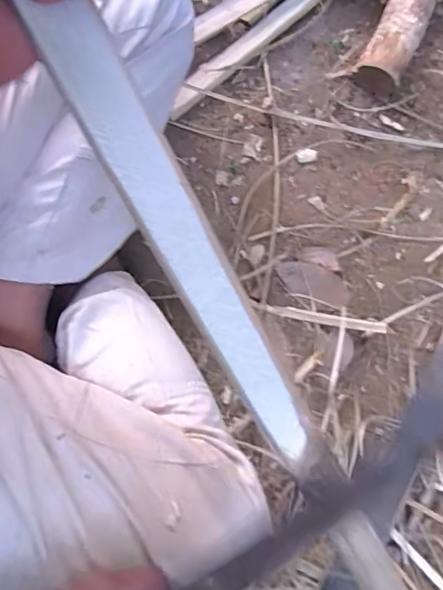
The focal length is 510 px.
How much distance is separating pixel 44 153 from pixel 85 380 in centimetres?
21.2

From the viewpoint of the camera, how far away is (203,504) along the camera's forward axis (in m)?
0.437

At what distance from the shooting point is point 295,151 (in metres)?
0.683

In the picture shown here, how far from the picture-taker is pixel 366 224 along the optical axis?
67.5 centimetres

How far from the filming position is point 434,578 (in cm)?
61.3

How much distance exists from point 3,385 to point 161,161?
0.907 feet

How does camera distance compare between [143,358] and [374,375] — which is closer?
[143,358]

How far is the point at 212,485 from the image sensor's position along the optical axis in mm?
444

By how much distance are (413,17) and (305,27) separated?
0.489ft

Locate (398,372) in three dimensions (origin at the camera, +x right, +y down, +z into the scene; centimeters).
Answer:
(20.6, 8.2, 65.7)

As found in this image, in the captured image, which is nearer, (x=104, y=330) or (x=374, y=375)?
(x=104, y=330)

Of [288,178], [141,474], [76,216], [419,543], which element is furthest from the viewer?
[288,178]

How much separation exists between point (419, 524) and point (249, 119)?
0.507 metres

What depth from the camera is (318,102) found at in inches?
27.52

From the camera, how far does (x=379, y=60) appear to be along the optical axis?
25.68 inches

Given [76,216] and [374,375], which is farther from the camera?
[374,375]

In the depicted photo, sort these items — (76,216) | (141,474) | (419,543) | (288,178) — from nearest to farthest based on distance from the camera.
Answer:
(141,474) → (76,216) → (419,543) → (288,178)

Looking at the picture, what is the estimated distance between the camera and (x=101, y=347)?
49.6 centimetres

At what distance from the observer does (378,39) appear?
0.671 metres

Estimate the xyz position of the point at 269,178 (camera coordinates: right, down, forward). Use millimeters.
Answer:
(64, -158, 677)

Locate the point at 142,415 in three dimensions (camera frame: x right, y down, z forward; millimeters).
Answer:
(-68, 96, 464)

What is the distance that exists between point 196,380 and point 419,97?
1.626 ft

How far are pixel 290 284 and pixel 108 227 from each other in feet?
0.812
